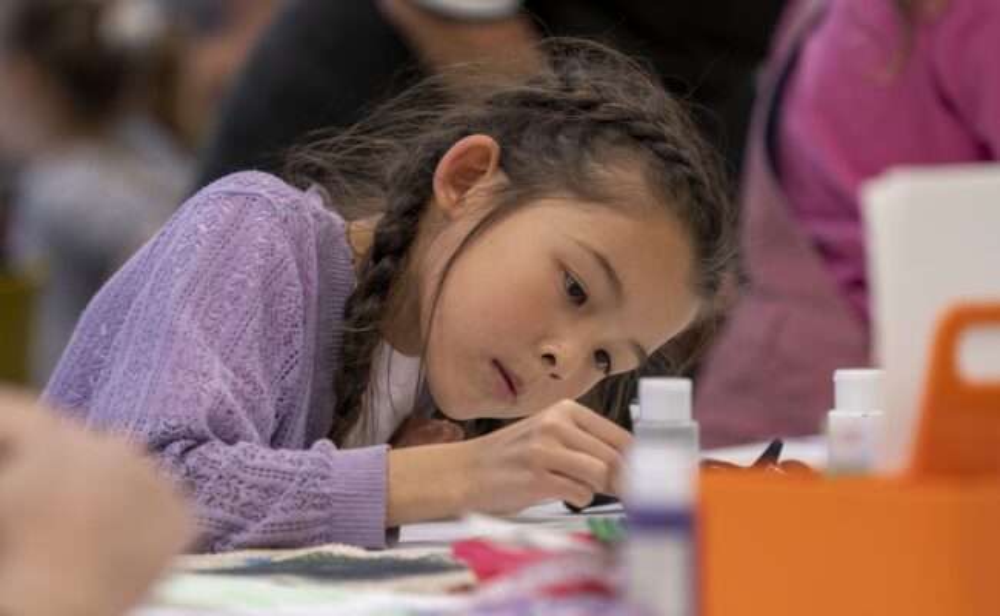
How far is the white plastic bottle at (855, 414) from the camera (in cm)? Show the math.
Edges: (855, 368), (855, 473)
True size: about 5.7 cm
Apparent size = 473 - 368 = 105 px
Focal length: about 3980 px
Depth = focal length * true size / apparent size = 3980 * 5.7 / 105 = 216.1 cm
